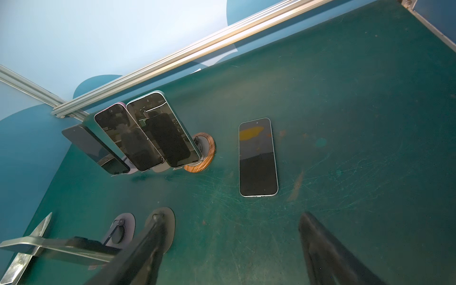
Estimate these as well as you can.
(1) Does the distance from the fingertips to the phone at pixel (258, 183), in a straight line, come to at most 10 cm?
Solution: no
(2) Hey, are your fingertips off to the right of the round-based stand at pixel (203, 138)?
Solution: yes
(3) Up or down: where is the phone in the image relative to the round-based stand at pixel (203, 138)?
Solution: down
